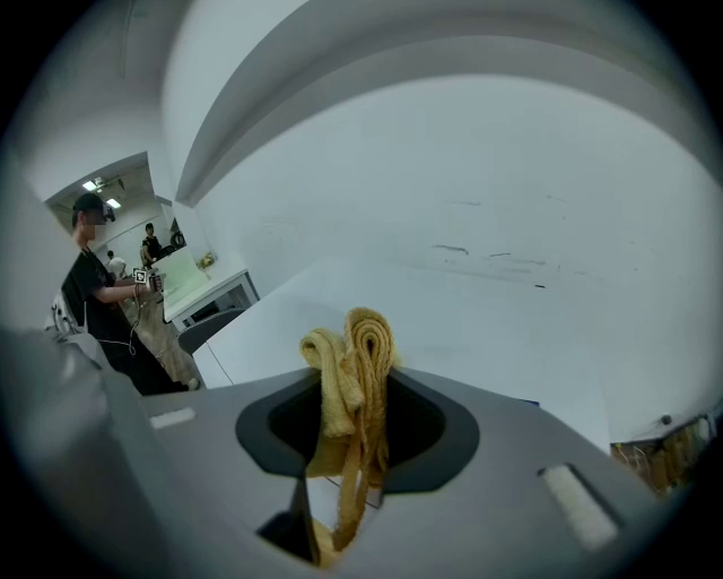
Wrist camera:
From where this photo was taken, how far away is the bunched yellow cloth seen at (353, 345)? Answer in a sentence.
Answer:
The bunched yellow cloth seen at (353, 345) has a depth from the camera of 85 millimetres.
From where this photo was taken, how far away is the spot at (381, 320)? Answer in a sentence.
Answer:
The spot at (381, 320) has a depth from the camera of 96 millimetres.
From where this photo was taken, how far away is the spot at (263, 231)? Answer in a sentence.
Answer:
The spot at (263, 231) has a depth from the camera of 695 millimetres.
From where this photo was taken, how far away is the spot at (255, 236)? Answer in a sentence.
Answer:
The spot at (255, 236) has a depth from the camera of 757 millimetres.
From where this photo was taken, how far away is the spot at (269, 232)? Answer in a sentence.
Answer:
The spot at (269, 232) has a depth from the camera of 672 millimetres.
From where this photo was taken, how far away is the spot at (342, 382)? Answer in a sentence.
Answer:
The spot at (342, 382) has a depth from the camera of 80 millimetres.
